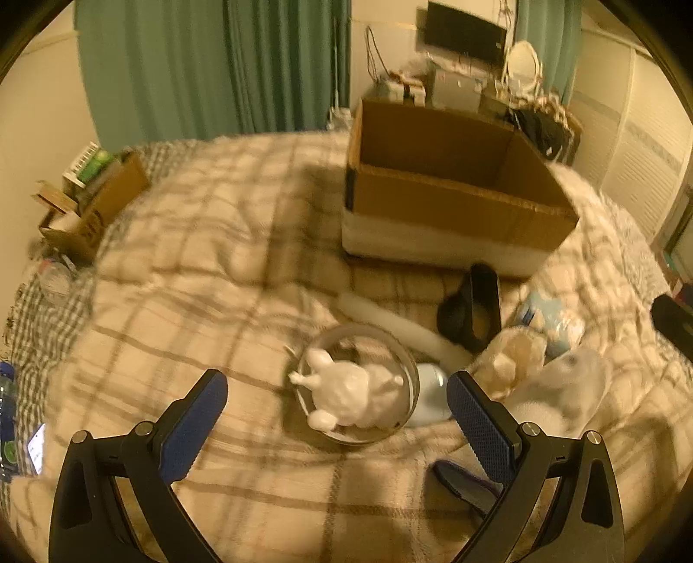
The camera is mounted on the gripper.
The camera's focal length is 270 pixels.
<question>At which pixel can you see an open cardboard box, and how far away, in mm?</question>
<answer>x=455, y=204, 174 mm</answer>
